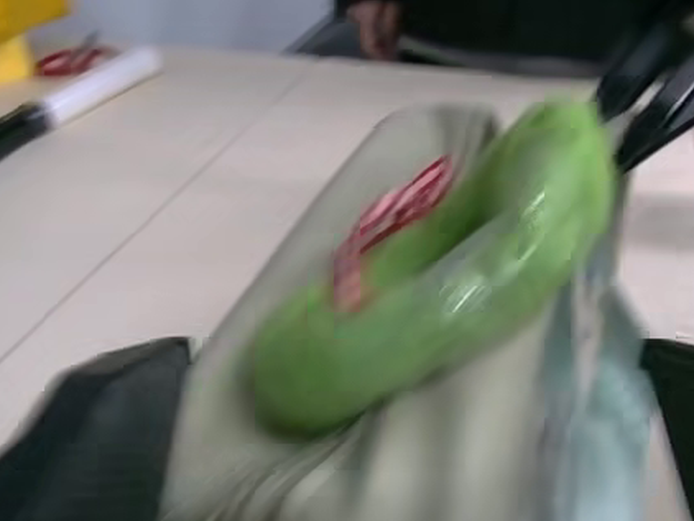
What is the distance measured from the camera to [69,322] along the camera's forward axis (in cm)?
36.5

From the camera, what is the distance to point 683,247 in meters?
0.42

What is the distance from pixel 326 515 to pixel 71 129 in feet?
1.90

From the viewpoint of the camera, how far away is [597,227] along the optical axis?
0.387 feet

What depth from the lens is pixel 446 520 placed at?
86 millimetres

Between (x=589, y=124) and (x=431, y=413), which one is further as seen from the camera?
(x=589, y=124)

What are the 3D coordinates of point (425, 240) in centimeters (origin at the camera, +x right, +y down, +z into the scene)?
(1.5, -0.4, 12.7)

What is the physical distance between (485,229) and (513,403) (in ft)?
0.10

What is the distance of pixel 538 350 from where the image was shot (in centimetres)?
11.0

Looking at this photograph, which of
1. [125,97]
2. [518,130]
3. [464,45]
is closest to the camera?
[518,130]

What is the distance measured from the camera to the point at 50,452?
62mm

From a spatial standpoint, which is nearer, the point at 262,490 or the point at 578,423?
the point at 262,490

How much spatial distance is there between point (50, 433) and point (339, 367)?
5.2 cm

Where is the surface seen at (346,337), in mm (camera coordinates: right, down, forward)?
(0, 13, 109)

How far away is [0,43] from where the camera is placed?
66.1 cm

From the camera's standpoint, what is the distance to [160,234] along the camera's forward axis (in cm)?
44.1

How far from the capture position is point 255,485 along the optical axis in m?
0.10

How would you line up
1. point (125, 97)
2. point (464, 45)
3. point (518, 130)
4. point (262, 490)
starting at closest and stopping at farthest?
point (262, 490) → point (518, 130) → point (125, 97) → point (464, 45)

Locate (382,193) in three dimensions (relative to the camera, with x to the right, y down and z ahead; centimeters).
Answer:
(1.0, -1.8, 18.0)

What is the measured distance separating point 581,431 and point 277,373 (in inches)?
2.58

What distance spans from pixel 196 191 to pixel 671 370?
43.6 centimetres

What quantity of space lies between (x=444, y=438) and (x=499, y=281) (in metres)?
0.03
